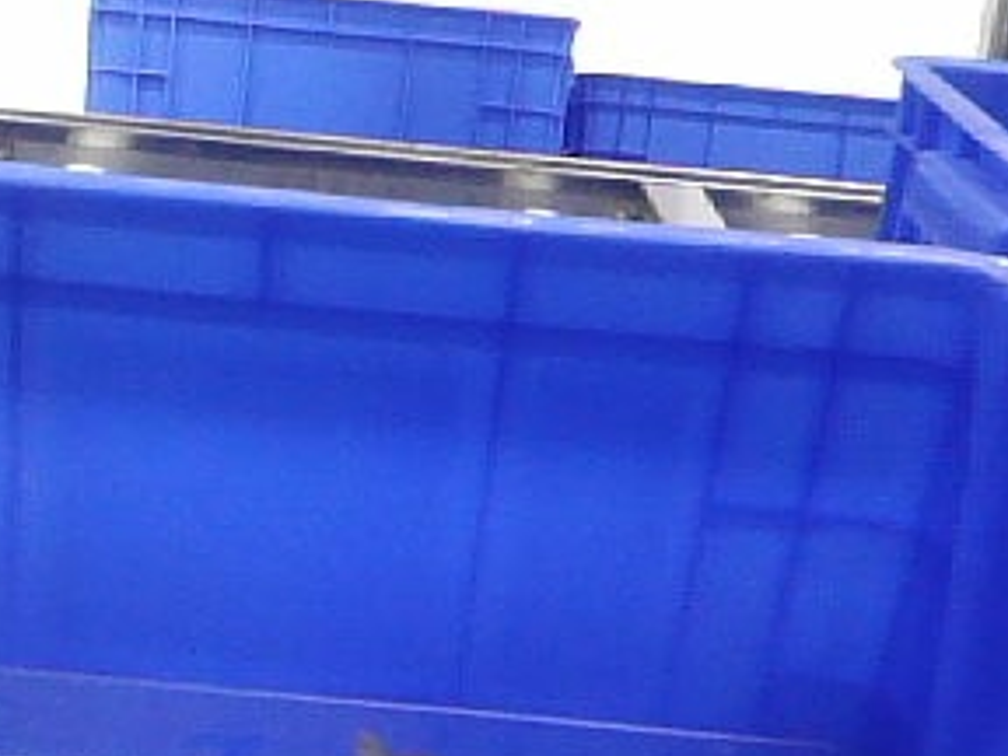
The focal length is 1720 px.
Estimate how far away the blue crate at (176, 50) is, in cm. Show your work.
Real span ≈ 42.1 cm
Edges: (93, 42), (567, 87)
Apparent span = sqrt((567 - 93)^2 + (87 - 42)^2) = 476 px
Depth = focal length * real span / apparent span = 1720 * 42.1 / 476 = 152.1 cm
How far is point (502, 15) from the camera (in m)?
1.512
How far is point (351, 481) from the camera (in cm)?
50.5
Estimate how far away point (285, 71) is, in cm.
152.7
